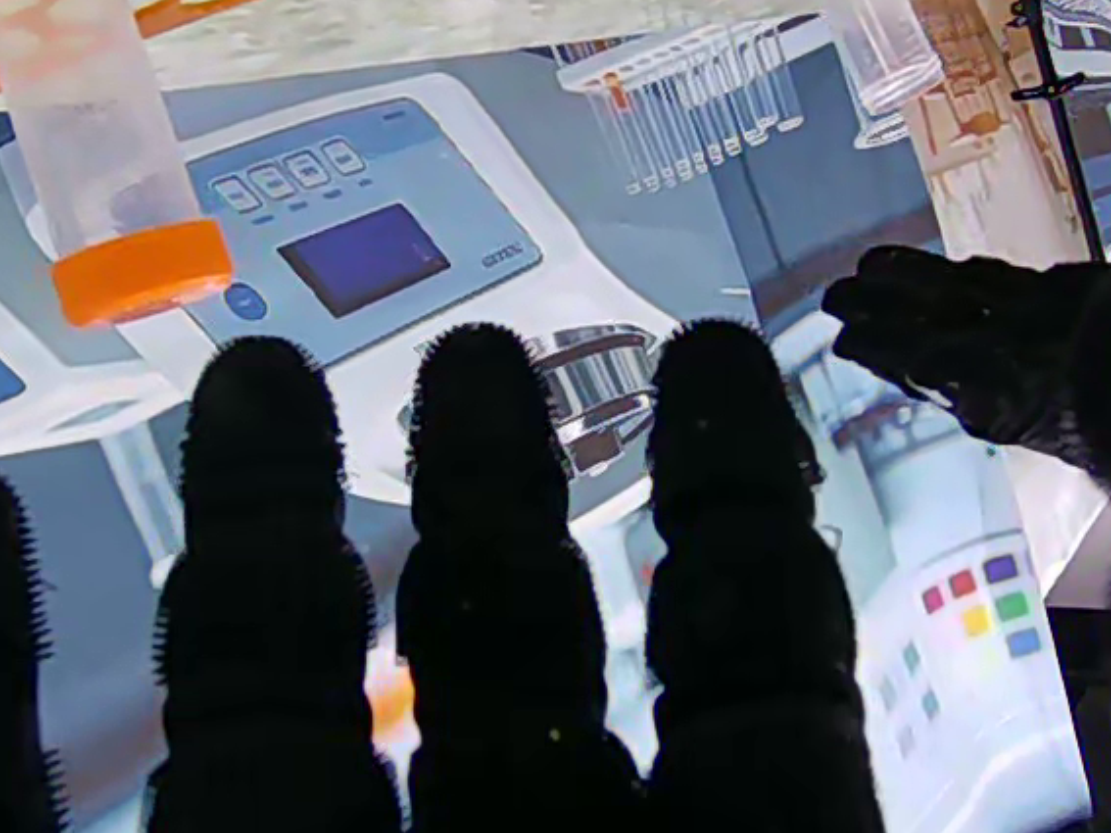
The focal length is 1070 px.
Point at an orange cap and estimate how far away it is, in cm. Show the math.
Position in the image: (161, 267)
Opposite edges: (59, 297), (225, 249)
Span in pixels = sqrt((225 - 59)^2 + (297 - 249)^2) = 173 px
Real span ≈ 3.2 cm
Depth = focal length * real span / span in pixels = 1070 * 3.2 / 173 = 19.8 cm
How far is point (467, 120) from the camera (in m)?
0.91
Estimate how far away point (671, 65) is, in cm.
116.6
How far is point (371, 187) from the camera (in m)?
0.81
